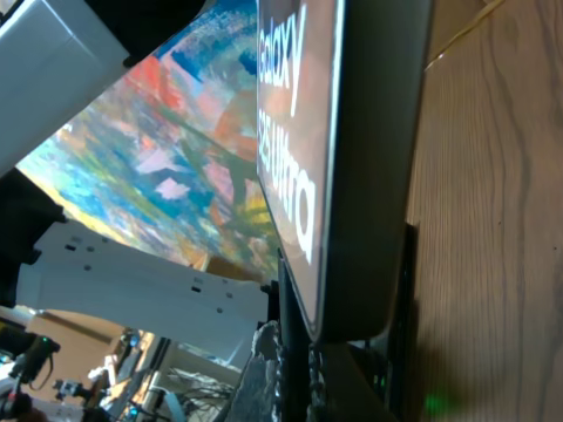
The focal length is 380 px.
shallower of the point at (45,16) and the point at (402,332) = the point at (45,16)
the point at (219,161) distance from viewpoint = 112.4 cm
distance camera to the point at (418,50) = 4.6 cm
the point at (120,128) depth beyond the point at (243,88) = 25.3 cm
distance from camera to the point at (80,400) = 295.3 cm
